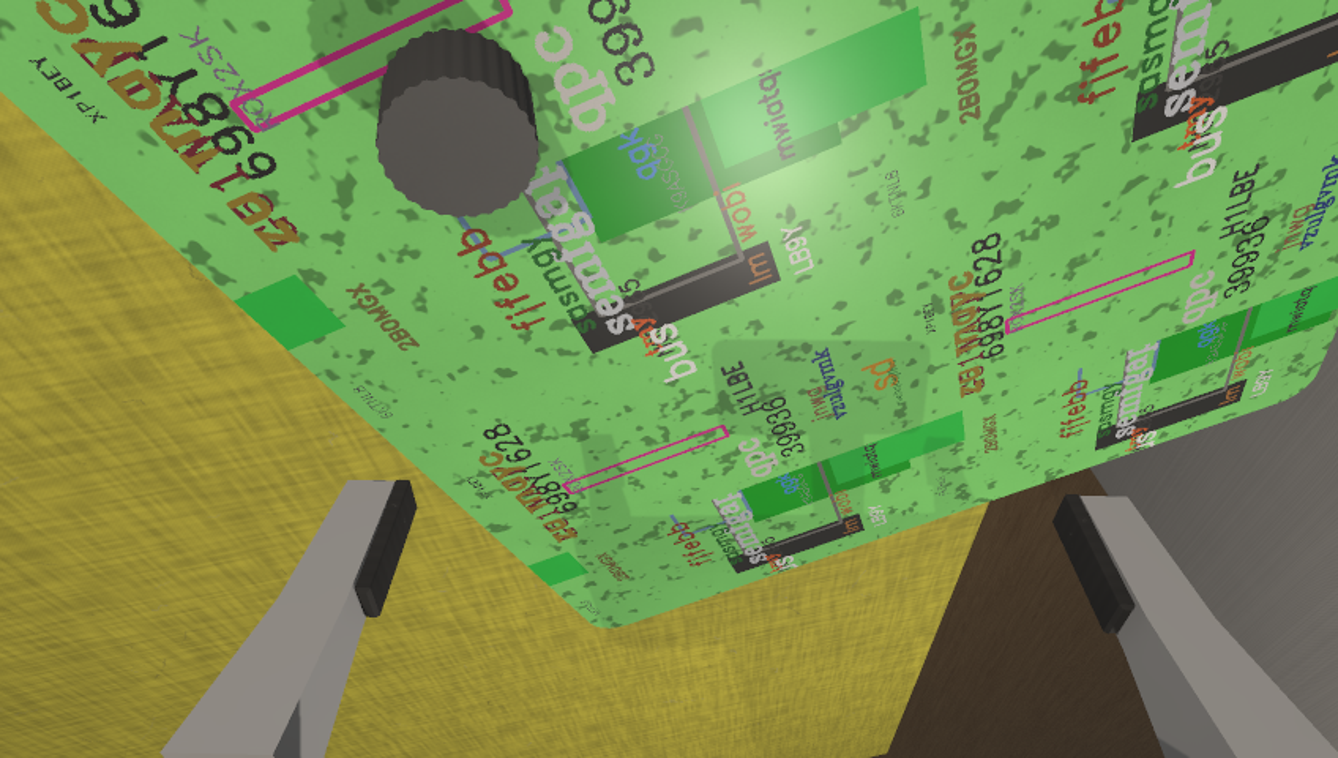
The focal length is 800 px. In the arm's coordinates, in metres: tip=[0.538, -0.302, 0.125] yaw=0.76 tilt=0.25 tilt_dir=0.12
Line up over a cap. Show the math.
Cap: at (456, 123)
Where the gripper would land: (622, 106)
Offset right in the picture ≈ -0.039 m
Offset up in the picture ≈ 0.012 m, ignoring height (the point only appears below the landing spot because of the viewpoint)
Picture right, in the arm's axes = (cos(yaw), sin(yaw)) = (cos(0.76), sin(0.76)) = (0.725, 0.689)
Picture up, in the arm's axes = (-sin(yaw), cos(yaw)) = (-0.689, 0.725)
Move = offset right × picture right + offset up × picture up = -0.039 × (0.725, 0.689) + 0.012 × (-0.689, 0.725) = (-0.037, -0.018) m
Goal = tip + move = (0.538, -0.302) + (-0.037, -0.018) = (0.501, -0.320) m
Distance to move = √((-0.037)² + (-0.018)²) = 0.041 m
Lined up to begin with (within 0.02 m)? 0.041 ≥ 0.02, so no
